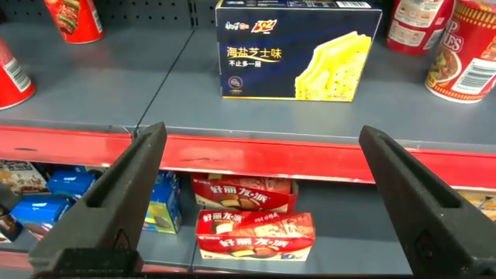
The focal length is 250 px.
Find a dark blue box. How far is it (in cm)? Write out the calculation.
Pixel: (298, 50)
Endpoints: (218, 47), (368, 52)
Size in pixels = √((368 − 218)² + (52 − 47)²) = 150 px
Real size ≈ 16.8 cm
Depth = focal length × real size ÷ size in pixels = 250 × 16.8 ÷ 150 = 28.0 cm
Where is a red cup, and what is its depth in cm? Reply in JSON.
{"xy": [465, 50], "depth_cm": 28.5}
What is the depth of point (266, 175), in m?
0.281
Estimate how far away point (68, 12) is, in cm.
39.2
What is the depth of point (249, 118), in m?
0.294
